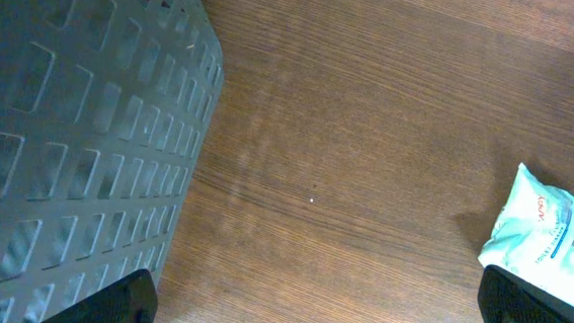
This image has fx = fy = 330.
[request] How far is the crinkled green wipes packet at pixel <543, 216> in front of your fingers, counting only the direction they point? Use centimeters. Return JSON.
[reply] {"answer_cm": 18.4}
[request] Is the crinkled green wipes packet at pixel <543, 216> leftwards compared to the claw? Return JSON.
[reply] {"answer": false}
